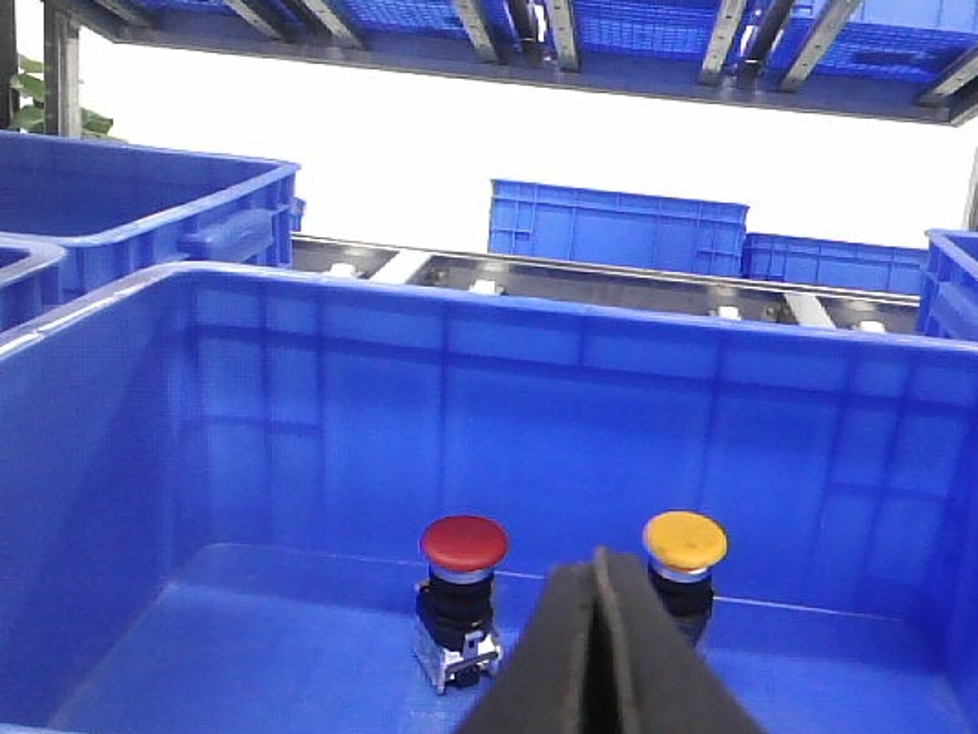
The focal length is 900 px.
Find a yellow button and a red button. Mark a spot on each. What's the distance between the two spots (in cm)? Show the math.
Yellow button: pixel (686, 541), depth ≈ 40.9 cm
Red button: pixel (460, 541), depth ≈ 40.2 cm
Offset in the image plane ≈ 10.2 cm
Depth offset = 40.9 - 40.2 = 0.7 cm
Distance = √(offset in the image plane² + depth offset²) = √(10.2² + 0.7²) = 10.2 cm
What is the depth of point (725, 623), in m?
0.480
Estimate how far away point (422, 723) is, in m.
0.399
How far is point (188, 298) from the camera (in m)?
0.451
